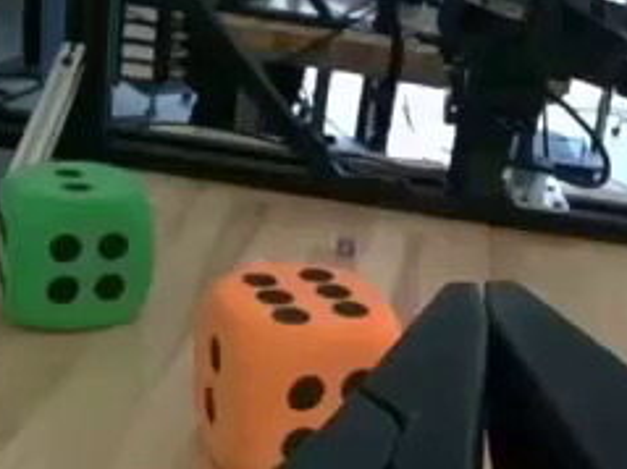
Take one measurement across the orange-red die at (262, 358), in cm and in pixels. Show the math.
Physical size ≈ 9.8 cm
Edges: (199, 422), (350, 272)
Size in the image = √((350 - 199)² + (422 - 272)²) = 213 px
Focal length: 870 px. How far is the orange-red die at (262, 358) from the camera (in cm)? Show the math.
Depth = focal length × physical size / size in the image = 870 × 9.8 / 213 = 40.0 cm
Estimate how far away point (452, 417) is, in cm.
7.0
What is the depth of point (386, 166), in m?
0.821
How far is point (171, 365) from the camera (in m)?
0.467
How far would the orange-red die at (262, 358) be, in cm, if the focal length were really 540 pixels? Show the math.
Depth = focal length × physical size / size in the image = 540 × 9.8 / 213 = 24.8 cm
